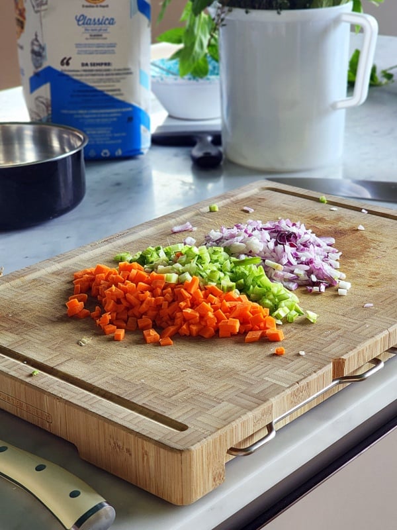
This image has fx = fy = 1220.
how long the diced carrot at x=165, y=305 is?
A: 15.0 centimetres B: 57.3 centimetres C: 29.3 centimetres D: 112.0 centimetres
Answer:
A
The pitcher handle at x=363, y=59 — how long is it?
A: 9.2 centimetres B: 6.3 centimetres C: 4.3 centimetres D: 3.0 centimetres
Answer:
A
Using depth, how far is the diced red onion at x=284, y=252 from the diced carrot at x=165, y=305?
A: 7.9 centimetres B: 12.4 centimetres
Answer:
B
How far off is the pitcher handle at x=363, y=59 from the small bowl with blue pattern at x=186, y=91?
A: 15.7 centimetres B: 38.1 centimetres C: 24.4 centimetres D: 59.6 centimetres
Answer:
C
